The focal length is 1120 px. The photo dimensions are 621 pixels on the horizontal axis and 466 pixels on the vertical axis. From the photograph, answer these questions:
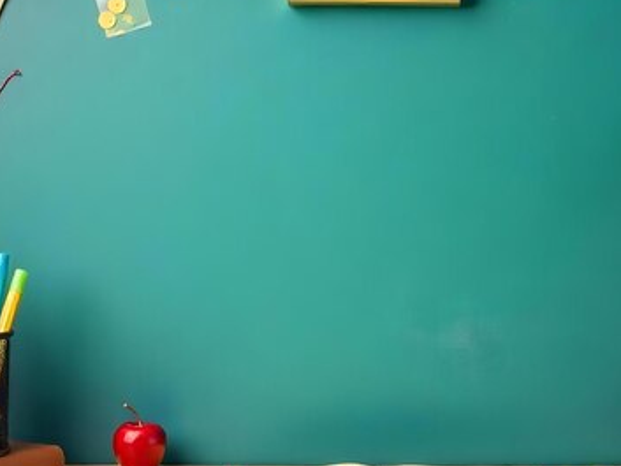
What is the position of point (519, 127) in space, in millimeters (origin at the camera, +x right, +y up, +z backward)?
(296, 149, -1569)

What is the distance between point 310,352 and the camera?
1.57 meters

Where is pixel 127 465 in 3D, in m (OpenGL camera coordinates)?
(-0.24, -0.31, -1.50)

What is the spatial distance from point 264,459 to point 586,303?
19.8 inches

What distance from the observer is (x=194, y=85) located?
5.20ft

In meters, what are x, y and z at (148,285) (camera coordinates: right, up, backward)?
(-0.23, -0.07, -1.59)

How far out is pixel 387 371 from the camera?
1569 mm

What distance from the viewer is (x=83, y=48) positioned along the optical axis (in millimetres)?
1595

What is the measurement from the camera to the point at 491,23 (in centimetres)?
157

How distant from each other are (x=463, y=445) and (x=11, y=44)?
0.85 meters

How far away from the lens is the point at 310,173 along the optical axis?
1.58 m

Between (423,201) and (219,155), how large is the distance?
29 cm

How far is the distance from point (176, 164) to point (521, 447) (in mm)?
628

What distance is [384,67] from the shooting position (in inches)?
62.0

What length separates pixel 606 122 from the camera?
1564mm

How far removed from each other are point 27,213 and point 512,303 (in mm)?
694

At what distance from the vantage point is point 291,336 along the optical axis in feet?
5.16

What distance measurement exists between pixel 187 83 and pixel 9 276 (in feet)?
1.21
